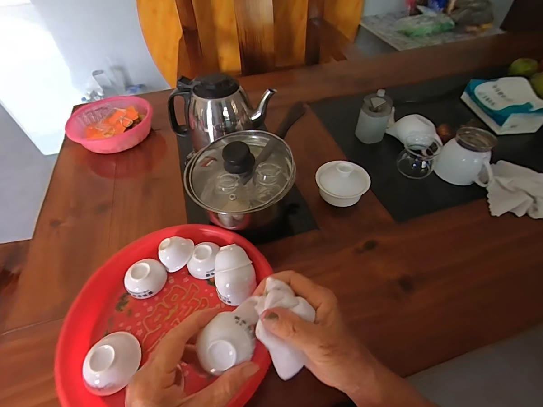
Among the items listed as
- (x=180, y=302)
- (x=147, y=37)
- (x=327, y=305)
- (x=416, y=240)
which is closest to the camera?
(x=327, y=305)

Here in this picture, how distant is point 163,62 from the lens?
57.38 inches

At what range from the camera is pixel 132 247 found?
392mm

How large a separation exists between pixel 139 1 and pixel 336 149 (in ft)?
4.328

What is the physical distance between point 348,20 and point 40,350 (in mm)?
1793

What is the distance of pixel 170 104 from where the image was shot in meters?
0.522

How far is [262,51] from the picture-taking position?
132.5 centimetres

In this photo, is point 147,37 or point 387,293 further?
point 147,37

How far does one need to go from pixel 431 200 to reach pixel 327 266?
0.269 meters

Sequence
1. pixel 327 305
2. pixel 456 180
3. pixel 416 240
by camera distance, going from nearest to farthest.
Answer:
1. pixel 327 305
2. pixel 416 240
3. pixel 456 180

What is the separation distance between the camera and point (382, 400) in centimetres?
24.9

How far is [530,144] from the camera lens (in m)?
0.604

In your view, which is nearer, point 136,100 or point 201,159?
point 201,159

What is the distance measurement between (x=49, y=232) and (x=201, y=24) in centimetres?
129.6

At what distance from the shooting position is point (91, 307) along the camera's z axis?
353 mm

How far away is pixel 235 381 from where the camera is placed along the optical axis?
231 mm

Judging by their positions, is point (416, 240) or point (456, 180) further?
point (456, 180)

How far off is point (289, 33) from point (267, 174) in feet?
4.444

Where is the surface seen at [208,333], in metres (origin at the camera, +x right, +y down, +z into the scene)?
(-0.056, 0.116, 0.247)

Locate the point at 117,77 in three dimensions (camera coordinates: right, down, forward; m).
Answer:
(-0.844, -0.693, 1.523)

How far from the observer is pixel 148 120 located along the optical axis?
60.4 cm

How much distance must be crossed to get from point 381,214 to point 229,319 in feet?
1.050

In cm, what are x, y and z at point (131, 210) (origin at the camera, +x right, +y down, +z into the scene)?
(-24.3, 1.2, 48.1)
